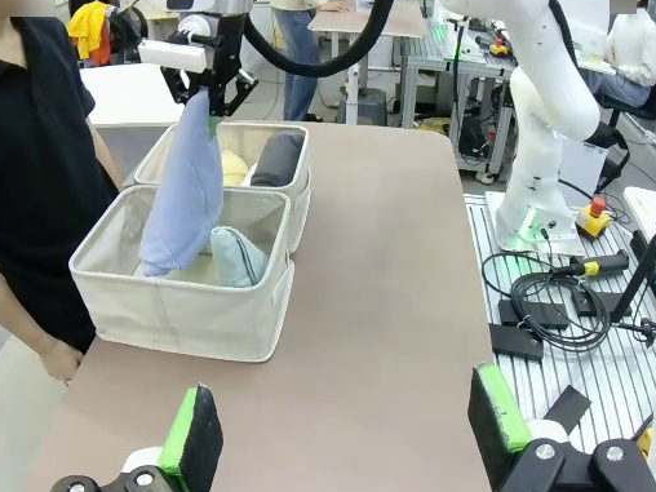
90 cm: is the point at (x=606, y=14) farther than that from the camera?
Yes.

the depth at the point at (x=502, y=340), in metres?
0.834 m.

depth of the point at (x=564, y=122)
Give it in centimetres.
85.2 cm.

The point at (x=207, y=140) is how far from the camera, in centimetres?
59.1 cm.

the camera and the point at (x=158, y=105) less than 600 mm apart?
No.

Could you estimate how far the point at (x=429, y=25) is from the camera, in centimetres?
278.9 cm.

